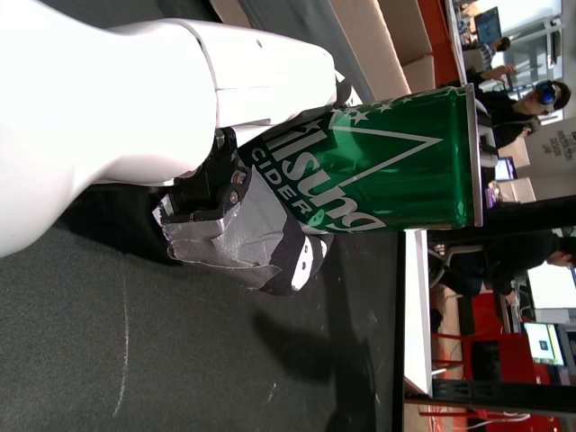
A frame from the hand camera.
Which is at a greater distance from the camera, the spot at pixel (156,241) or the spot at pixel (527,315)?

the spot at pixel (527,315)

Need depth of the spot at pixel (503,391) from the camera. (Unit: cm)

46.6 centimetres

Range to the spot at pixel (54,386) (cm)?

11.8 centimetres

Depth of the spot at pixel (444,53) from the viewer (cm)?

117.6 centimetres

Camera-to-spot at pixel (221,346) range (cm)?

18.4 centimetres

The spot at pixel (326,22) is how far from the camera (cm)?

20.5 centimetres

